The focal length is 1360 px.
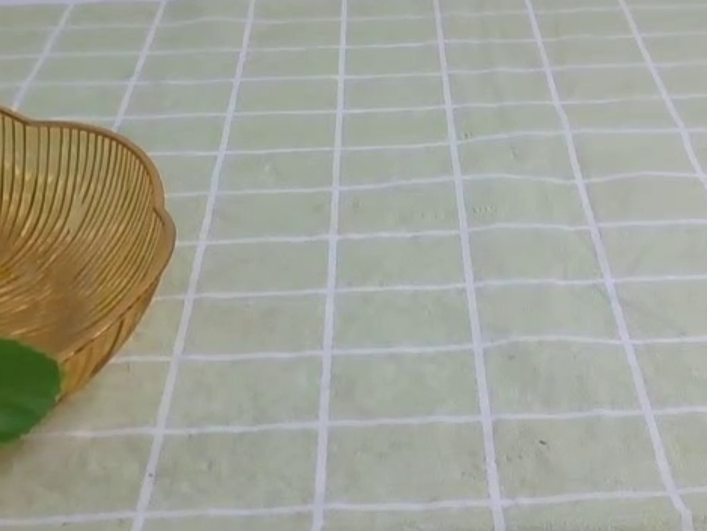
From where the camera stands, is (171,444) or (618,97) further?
(618,97)

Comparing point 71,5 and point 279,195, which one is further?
point 71,5

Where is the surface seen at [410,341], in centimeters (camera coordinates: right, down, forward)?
(1.9, 2.5, 44.7)

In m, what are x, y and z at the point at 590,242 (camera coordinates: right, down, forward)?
(0.087, -0.009, 0.503)

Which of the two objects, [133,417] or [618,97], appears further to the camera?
[618,97]

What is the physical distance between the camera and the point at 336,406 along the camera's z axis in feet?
1.365

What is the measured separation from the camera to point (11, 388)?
34.0 centimetres

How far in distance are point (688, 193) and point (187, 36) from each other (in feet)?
0.934

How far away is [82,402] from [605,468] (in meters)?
0.161

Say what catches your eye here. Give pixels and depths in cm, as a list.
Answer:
- amber plate (36, 208): 49.4 cm

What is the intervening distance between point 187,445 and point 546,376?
0.113 meters

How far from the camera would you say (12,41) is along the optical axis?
70.6 cm

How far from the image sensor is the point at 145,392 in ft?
1.404

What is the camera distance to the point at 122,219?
18.35 inches

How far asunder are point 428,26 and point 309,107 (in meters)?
0.116

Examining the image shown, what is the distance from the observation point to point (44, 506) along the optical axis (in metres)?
0.380

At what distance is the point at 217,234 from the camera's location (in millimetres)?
521

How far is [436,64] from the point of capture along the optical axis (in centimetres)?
66.7
